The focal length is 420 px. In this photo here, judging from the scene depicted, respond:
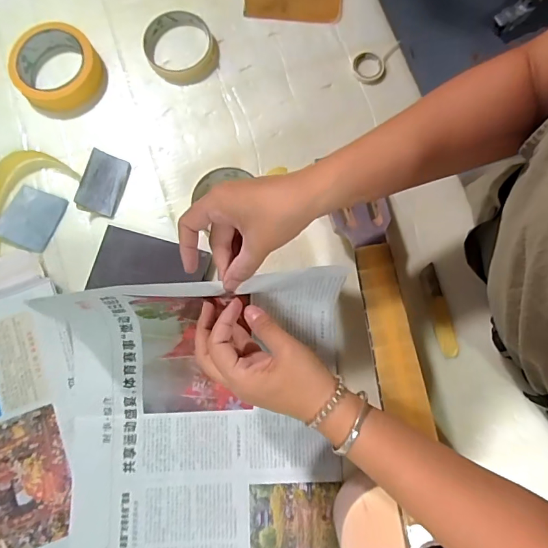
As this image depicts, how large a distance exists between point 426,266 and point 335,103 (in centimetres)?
22.1

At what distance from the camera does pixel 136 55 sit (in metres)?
0.504

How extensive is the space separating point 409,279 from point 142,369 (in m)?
0.300

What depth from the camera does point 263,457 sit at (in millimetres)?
430

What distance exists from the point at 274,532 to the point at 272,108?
463 millimetres

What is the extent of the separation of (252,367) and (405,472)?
130 mm

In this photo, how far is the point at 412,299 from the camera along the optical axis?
1.490 feet

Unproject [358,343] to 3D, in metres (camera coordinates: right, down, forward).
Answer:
(0.092, 0.075, 0.451)

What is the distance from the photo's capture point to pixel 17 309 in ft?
1.489

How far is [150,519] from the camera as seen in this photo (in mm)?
418

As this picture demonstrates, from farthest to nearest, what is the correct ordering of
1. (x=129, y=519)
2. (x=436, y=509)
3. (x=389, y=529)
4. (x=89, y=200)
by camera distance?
(x=89, y=200), (x=129, y=519), (x=389, y=529), (x=436, y=509)

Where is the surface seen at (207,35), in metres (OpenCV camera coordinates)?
(-0.081, -0.292, 0.512)

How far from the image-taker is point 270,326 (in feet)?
1.074

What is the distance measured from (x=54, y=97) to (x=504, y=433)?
24.36 inches

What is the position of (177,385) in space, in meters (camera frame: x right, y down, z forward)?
(-0.100, 0.115, 0.434)

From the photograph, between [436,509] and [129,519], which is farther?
[129,519]

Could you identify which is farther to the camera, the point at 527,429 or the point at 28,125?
the point at 28,125

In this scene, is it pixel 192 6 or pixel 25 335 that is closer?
pixel 25 335

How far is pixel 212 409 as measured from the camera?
437 mm

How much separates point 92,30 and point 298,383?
495mm

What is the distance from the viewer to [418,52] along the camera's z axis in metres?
1.384

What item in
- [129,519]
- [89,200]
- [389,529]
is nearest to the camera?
[389,529]

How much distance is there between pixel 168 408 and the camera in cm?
43.5
